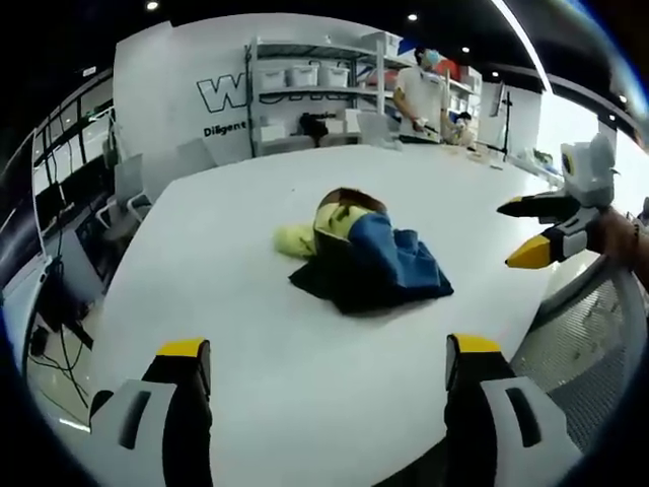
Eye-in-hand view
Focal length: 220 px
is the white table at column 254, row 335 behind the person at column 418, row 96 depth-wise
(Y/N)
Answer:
N.
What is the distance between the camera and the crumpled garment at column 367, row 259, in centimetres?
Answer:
Approximately 23.9 centimetres.
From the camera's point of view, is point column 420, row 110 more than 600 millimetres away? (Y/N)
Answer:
Y.
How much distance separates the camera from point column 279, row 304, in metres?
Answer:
Approximately 0.259 metres.
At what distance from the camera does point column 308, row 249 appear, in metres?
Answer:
Approximately 0.331 metres.
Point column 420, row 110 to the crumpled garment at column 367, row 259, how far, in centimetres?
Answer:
Approximately 165.9 centimetres.
